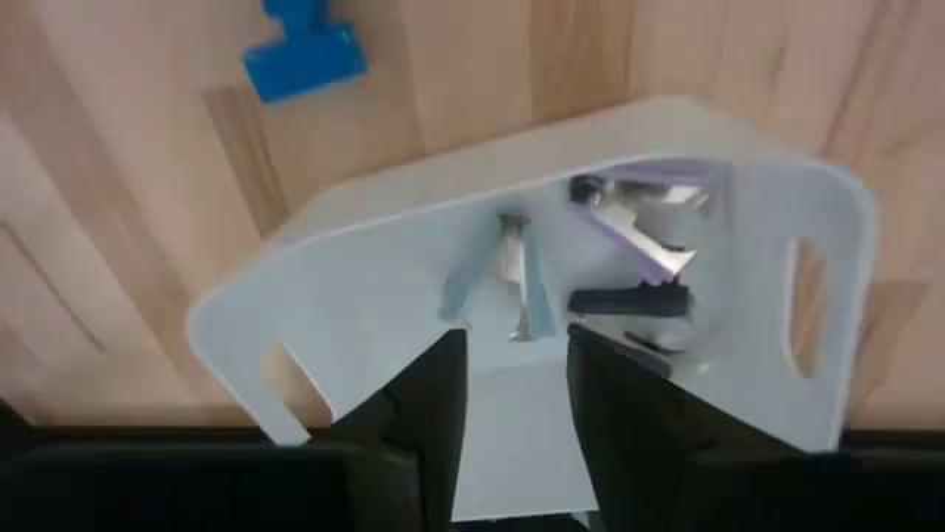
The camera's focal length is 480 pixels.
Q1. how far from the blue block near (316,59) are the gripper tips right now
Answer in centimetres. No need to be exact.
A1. 12 cm.

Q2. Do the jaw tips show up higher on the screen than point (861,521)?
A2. Yes.

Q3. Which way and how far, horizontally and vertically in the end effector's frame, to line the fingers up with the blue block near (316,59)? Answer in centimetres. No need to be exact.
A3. 6 cm to the left / 7 cm up.

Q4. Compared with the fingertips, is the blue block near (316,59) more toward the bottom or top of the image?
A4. Top.

